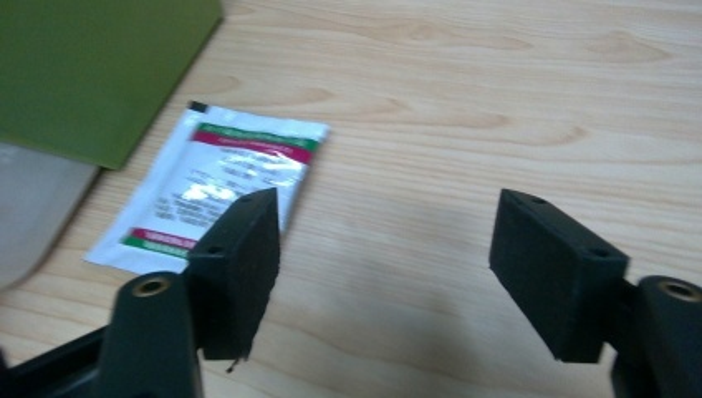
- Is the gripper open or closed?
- The gripper is open.
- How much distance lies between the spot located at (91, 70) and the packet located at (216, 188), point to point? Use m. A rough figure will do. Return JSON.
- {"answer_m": 0.06}
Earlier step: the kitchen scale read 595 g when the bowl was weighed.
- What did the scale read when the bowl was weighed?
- 595 g
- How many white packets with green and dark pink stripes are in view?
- Just one
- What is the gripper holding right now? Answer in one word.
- Nothing
